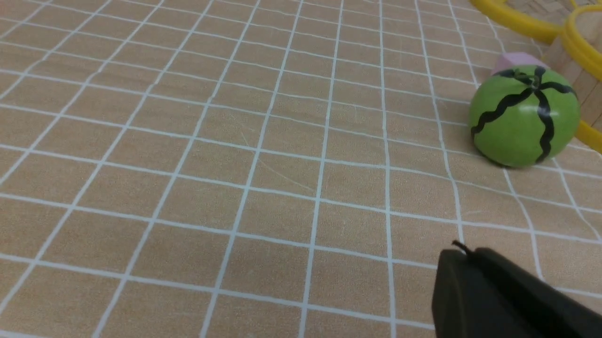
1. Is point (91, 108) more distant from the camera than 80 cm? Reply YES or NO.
NO
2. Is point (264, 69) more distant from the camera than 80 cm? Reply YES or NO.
NO
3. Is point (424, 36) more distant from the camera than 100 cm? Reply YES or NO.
NO
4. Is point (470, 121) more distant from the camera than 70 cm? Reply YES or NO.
NO
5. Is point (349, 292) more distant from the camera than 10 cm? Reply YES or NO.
YES
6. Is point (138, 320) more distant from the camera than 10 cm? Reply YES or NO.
YES
